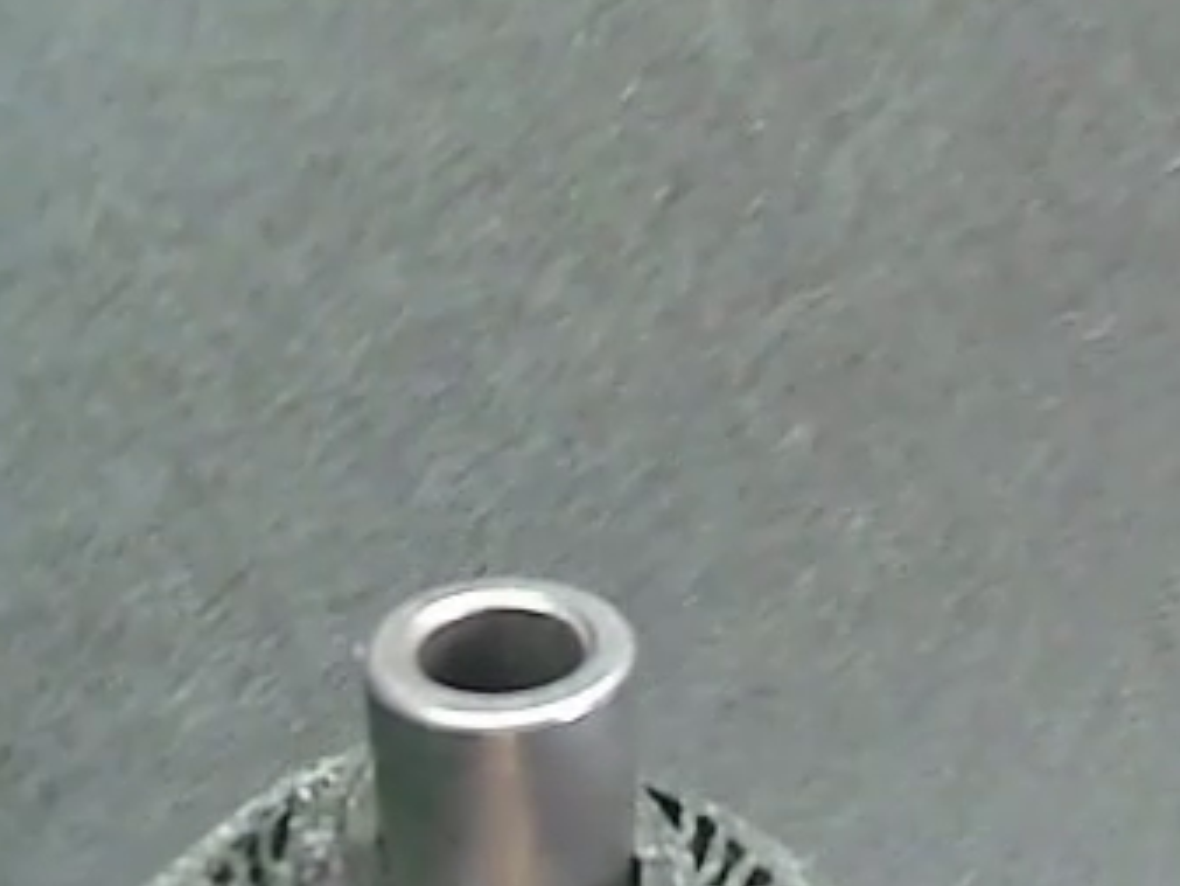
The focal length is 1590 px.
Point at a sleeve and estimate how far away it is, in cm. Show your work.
Location: (495, 884)
Edge pixels: (380, 847), (632, 841)
Size in pixels = sqrt((632 - 380)^2 + (847 - 841)^2) = 252 px
True size: about 1.8 cm
Distance = focal length * true size / size in pixels = 1590 * 1.8 / 252 = 11.4 cm
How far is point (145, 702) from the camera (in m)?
0.172
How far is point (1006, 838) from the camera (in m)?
0.230
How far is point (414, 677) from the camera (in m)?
0.112
